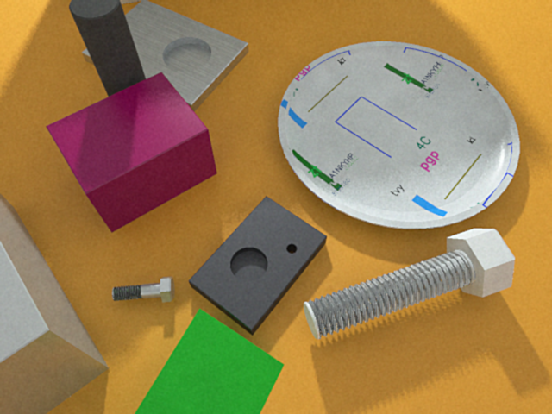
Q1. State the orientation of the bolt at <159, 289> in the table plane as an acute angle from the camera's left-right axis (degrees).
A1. Approx. 5°

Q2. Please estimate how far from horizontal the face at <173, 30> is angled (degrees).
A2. Approx. 0°

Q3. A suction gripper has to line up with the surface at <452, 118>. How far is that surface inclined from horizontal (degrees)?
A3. Approx. 0°

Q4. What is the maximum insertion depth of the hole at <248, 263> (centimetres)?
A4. Approx. 0.6 centimeters

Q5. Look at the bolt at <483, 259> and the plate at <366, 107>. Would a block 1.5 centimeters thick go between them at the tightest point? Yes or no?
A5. No

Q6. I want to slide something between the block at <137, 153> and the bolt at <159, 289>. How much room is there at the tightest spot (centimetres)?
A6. Approx. 3.7 centimeters

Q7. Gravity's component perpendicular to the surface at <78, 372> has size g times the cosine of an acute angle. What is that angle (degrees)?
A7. Approx. 90°

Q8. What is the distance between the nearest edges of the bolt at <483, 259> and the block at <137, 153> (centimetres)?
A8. Approx. 10.3 centimeters

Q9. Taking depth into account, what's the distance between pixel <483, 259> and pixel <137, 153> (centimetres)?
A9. Approx. 18.7 centimeters

